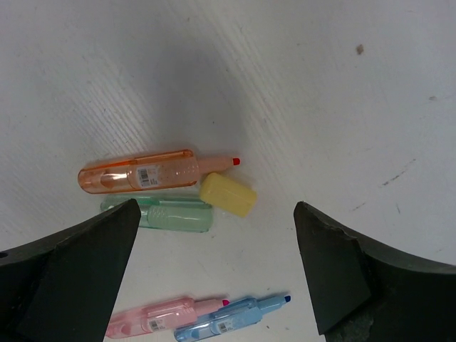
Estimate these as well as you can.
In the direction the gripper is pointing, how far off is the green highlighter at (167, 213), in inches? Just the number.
1.2
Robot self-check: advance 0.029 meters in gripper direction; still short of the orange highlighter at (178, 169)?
Yes.
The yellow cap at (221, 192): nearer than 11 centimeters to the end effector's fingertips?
Yes.
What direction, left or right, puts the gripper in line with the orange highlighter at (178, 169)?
left
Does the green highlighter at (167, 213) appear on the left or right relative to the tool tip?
left
